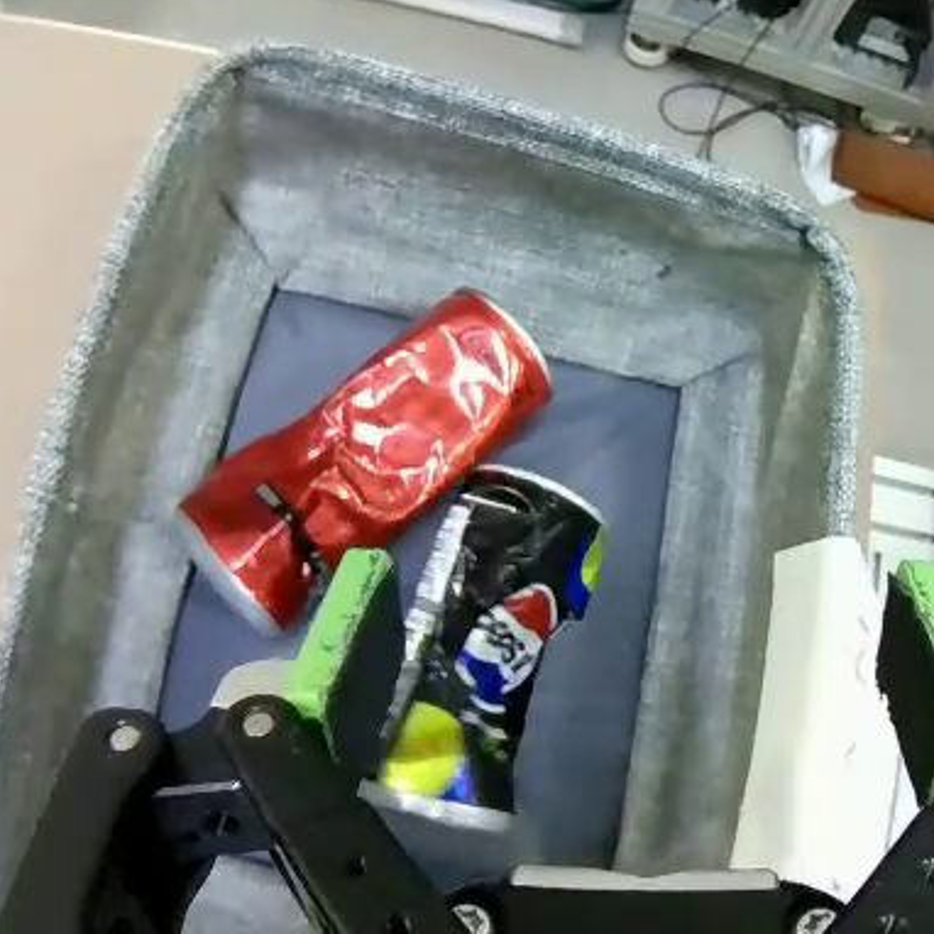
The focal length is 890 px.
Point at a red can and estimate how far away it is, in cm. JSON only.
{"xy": [370, 451], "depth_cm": 26.6}
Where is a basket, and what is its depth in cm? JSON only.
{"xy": [94, 473], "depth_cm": 22.8}
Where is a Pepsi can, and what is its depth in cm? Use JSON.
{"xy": [492, 629], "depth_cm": 25.9}
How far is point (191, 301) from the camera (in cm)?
28.7
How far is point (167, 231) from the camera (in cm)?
24.6
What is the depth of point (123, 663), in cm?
25.3
